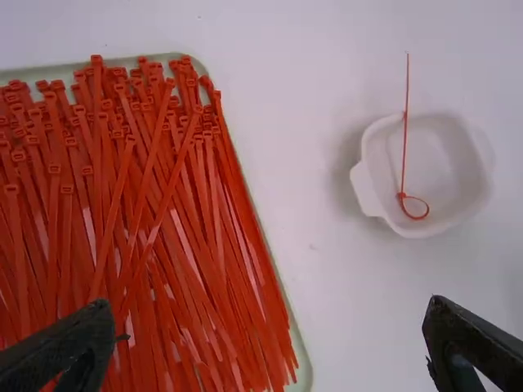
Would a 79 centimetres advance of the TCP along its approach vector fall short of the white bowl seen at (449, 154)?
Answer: no
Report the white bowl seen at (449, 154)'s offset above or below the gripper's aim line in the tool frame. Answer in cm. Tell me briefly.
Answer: It's 6.7 centimetres down.
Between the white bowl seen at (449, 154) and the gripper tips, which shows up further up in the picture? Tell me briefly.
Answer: In the picture, the white bowl seen at (449, 154) appears further up.
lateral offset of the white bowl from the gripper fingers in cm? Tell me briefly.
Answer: Just about 25.3 centimetres right.
